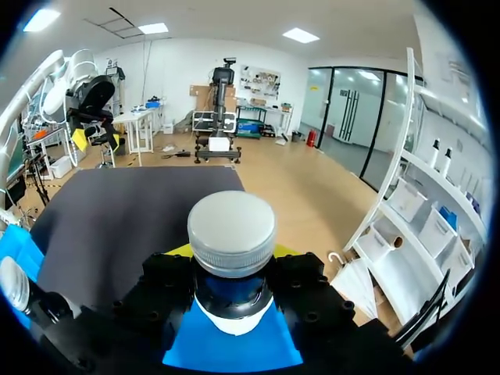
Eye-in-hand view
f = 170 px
A grasp on the grey cap requires a jaw opening of about four centimetres.
The estimated depth of the grey cap from the camera is seven centimetres.
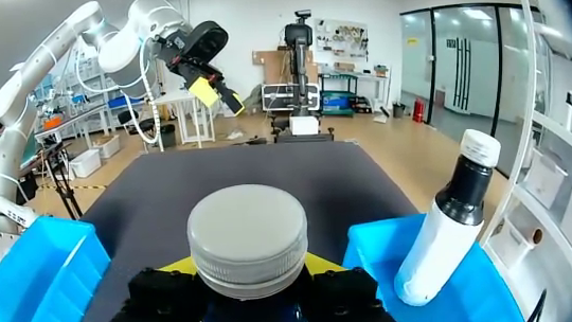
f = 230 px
The estimated depth of the grey cap from the camera is seven centimetres.
